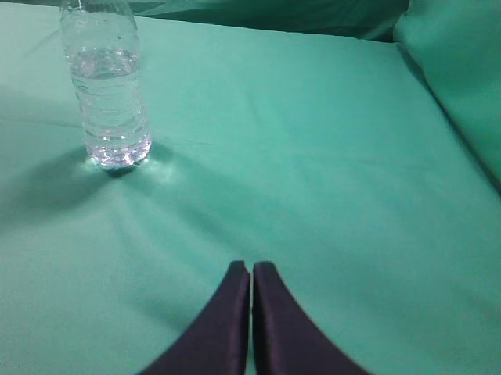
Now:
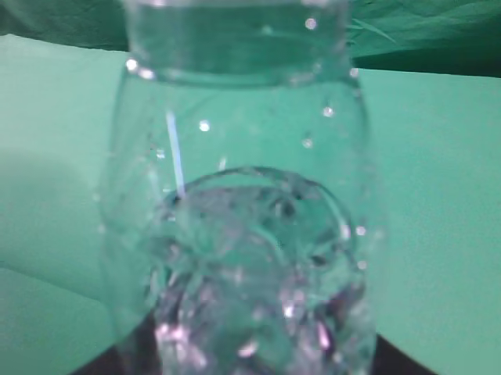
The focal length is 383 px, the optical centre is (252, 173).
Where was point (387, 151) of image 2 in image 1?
[175, 62]
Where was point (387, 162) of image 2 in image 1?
[173, 67]
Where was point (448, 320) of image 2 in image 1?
[183, 116]
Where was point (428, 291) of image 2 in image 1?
[178, 109]
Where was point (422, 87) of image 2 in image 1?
[203, 32]
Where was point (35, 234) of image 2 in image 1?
out of view
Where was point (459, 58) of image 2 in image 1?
[226, 17]
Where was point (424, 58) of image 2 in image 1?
[207, 15]
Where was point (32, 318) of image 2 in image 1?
out of view
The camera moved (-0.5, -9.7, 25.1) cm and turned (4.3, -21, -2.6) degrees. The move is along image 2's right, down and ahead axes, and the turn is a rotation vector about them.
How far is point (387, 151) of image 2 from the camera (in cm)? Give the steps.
Match in image 1: (175, 62)
Lens distortion: small
Corrected for the turn = (175, 62) rotated by (-4.3, 21, 2.6) degrees = (322, 93)
Disparity in x = 322 - 387 = -65 px
Pixels from centre = 322 - 252 = 70 px
Depth = (focal length · move right - pixels from centre · move ahead) / disparity = (383 · (-0.5) - 70 · 25.1) / (-65) = (-191.5 - 1757) / (-65) = -1948.5 / (-65) = 30.0 cm
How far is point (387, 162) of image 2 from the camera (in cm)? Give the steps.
Match in image 1: (173, 67)
Lens distortion: small
Corrected for the turn = (173, 67) rotated by (-4.3, 21, 2.6) degrees = (319, 98)
Disparity in x = 319 - 387 = -68 px
Pixels from centre = 319 - 252 = 67 px
Depth = (focal length · move right - pixels from centre · move ahead) / disparity = (383 · (-0.5) - 67 · 25.1) / (-68) = (-191.5 - 1681.7) / (-68) = -1873.2 / (-68) = 27.5 cm
